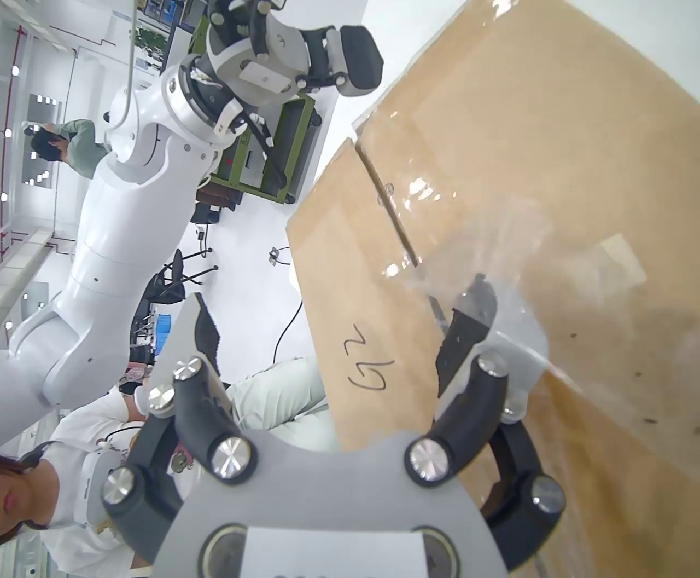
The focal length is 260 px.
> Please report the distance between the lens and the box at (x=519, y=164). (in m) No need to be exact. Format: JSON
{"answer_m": 0.11}
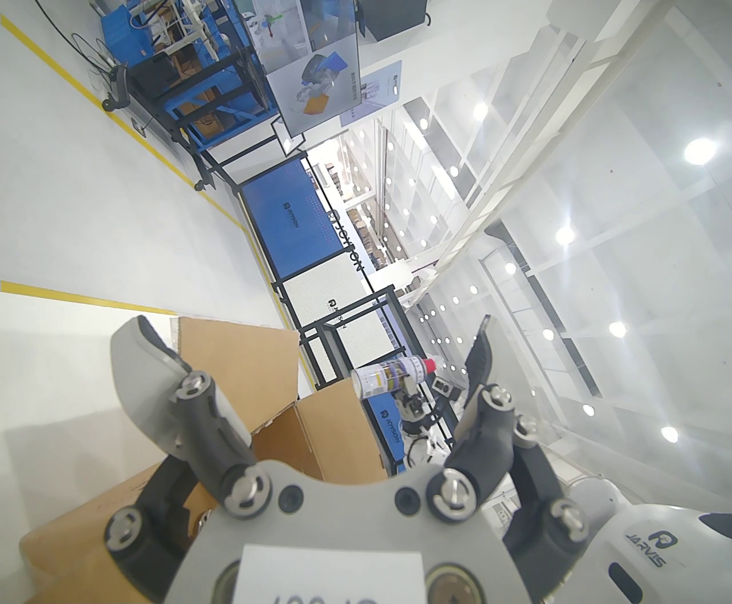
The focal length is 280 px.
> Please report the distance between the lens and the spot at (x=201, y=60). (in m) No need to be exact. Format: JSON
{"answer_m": 2.42}
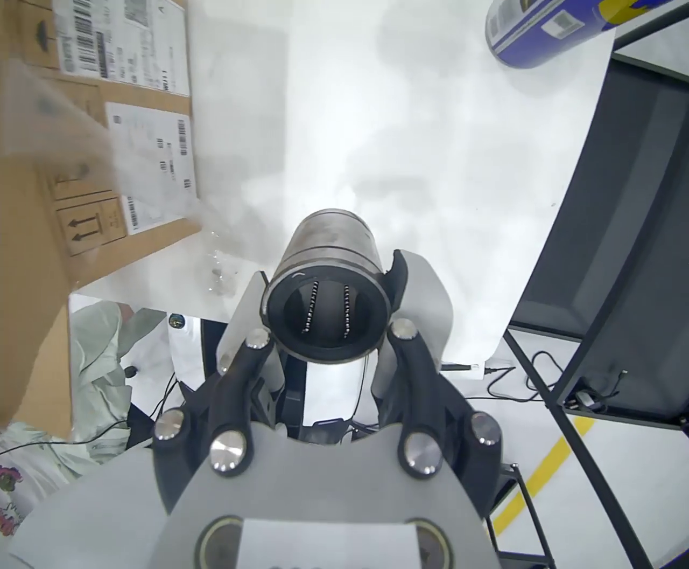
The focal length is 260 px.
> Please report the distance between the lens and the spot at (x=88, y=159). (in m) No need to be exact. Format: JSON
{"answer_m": 0.17}
